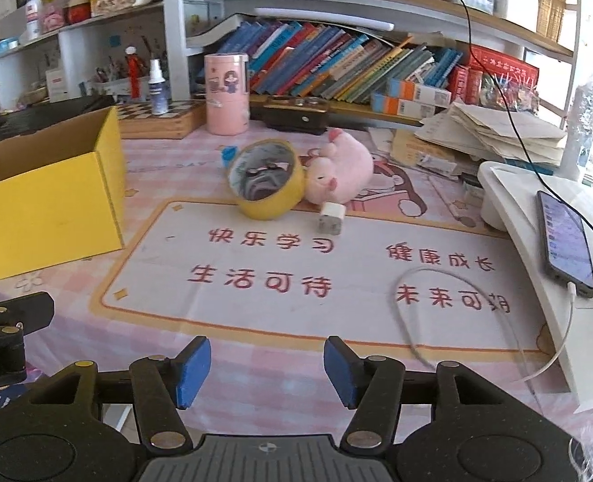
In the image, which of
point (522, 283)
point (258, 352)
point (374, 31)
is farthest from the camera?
point (374, 31)

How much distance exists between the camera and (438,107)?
2.235 feet

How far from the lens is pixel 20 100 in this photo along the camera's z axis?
85.0cm

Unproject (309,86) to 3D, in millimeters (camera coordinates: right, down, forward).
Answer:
(38, -371, 742)

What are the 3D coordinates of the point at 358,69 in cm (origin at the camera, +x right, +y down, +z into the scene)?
(15.3, -40.3, 70.5)

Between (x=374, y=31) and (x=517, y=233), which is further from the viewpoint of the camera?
(x=374, y=31)

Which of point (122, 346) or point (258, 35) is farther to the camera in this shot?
point (258, 35)

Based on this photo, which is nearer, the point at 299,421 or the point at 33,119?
the point at 299,421

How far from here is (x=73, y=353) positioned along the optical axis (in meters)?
0.28

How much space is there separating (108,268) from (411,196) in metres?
0.41

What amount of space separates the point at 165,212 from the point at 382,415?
0.39 metres

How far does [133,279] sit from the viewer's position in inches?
11.82

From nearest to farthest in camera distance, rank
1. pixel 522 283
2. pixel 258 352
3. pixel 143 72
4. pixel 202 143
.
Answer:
pixel 258 352, pixel 522 283, pixel 202 143, pixel 143 72

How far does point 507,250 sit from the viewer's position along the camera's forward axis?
0.38m

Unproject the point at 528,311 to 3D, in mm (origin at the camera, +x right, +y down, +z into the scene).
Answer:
(256, 70, 295)

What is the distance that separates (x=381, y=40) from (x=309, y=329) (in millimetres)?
688

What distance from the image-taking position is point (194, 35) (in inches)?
25.59

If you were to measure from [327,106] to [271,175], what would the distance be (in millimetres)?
336

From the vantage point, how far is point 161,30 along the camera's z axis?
847 millimetres

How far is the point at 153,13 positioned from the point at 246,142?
2.262 feet

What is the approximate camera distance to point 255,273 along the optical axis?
320 millimetres

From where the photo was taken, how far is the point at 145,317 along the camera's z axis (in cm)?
26.5

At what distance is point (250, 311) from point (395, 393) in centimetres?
21.8
